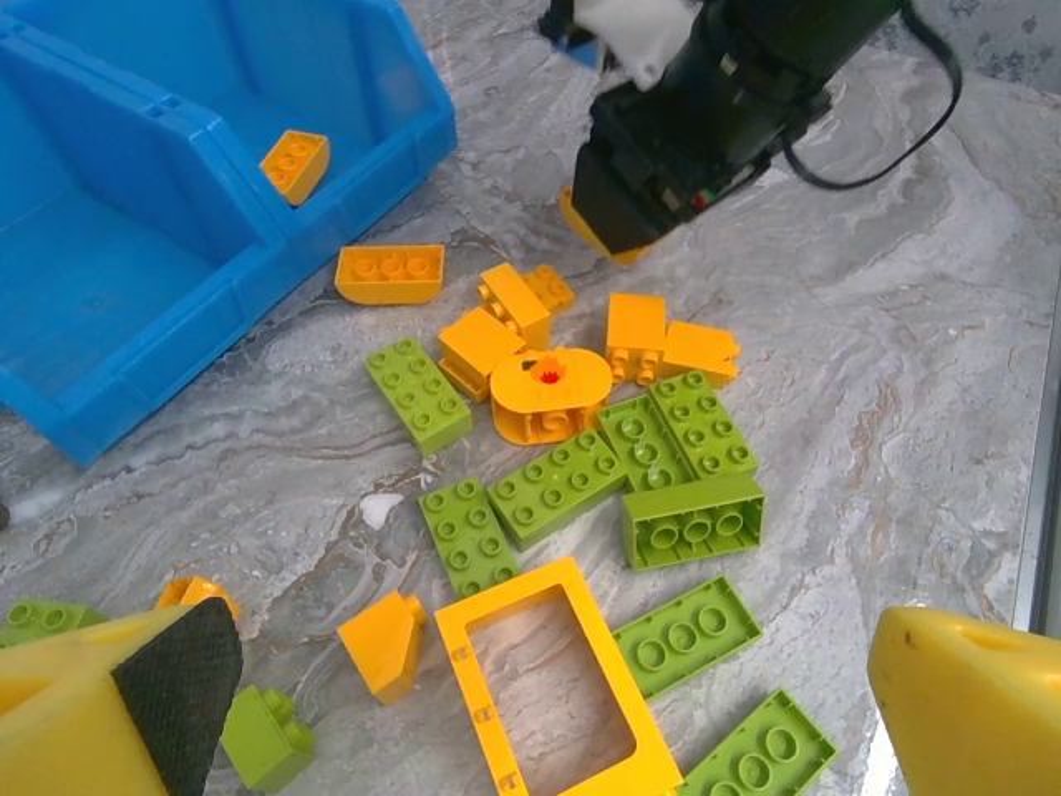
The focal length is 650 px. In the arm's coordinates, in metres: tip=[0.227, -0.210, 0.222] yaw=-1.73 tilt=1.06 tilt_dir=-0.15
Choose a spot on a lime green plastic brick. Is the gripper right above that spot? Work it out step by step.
Lime green plastic brick: pixel (403, 372)
Where the gripper would land: (556, 781)
Offset right in the picture ~ -0.082 m
Offset up in the picture ~ 0.191 m
Picture right, in the arm's axes = (cos(yaw), sin(yaw)) = (cos(-1.73), sin(-1.73)) = (-0.159, -0.987)
Picture up, in the arm's axes = (-sin(yaw), cos(yaw)) = (0.987, -0.159)
Move = offset right * picture right + offset up * picture up = -0.082 * (-0.159, -0.987) + 0.191 * (0.987, -0.159) = (0.202, 0.051) m
Target = tip + move = (0.227, -0.210) + (0.202, 0.051) = (0.429, -0.159) m
Length of the move = sqrt(0.202**2 + 0.051**2) = 0.208 m
Lined up (within 0.02 m)? 0.208 >= 0.02, so no
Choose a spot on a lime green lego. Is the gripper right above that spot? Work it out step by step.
Lime green lego: pixel (466, 531)
Where the gripper would land: (556, 781)
Offset right in the picture ~ -0.043 m
Offset up in the picture ~ 0.103 m
Picture right, in the arm's axes = (cos(yaw), sin(yaw)) = (cos(-1.73), sin(-1.73)) = (-0.159, -0.987)
Picture up, in the arm's axes = (-sin(yaw), cos(yaw)) = (0.987, -0.159)
Move = offset right * picture right + offset up * picture up = -0.043 * (-0.159, -0.987) + 0.103 * (0.987, -0.159) = (0.108, 0.026) m
Target = tip + move = (0.227, -0.210) + (0.108, 0.026) = (0.335, -0.184) m
Length of the move = sqrt(0.108**2 + 0.026**2) = 0.111 m
Lined up (within 0.02 m)? 0.111 >= 0.02, so no
